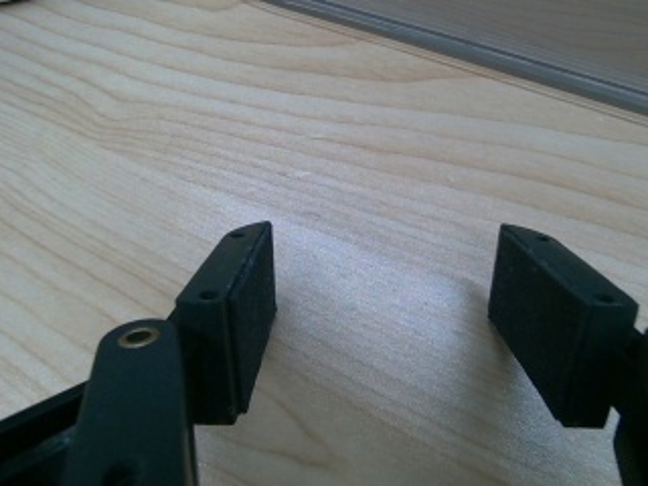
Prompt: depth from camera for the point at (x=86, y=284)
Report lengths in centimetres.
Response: Approximately 11.7 cm

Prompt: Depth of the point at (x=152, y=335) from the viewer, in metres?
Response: Approximately 0.066 m

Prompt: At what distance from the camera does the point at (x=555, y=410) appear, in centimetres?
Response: Approximately 6.9 cm

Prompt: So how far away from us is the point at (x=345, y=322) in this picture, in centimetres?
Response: Approximately 10.9 cm

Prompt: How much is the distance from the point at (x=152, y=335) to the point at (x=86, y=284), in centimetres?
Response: Approximately 6.3 cm

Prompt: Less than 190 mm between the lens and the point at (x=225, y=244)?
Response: Yes

